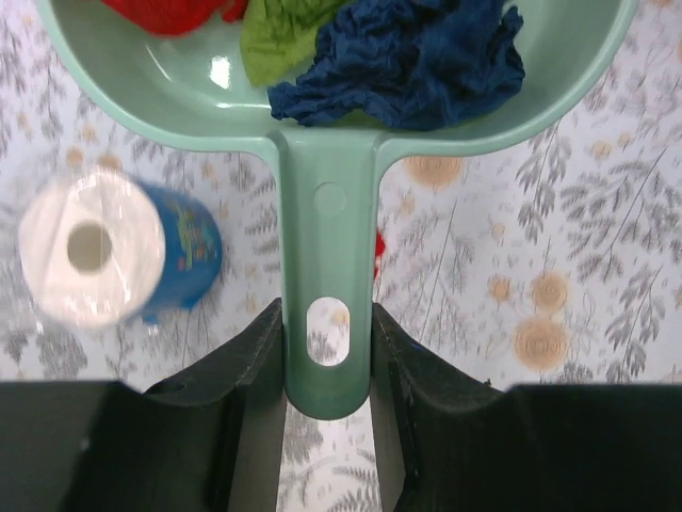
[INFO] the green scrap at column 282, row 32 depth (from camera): 119 mm
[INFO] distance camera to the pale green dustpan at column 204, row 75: 127 mm
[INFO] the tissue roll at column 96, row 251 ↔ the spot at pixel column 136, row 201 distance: 46 mm
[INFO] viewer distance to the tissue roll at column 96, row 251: 281 mm
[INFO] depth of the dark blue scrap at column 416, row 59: 107 mm
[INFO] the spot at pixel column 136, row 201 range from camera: 275 mm
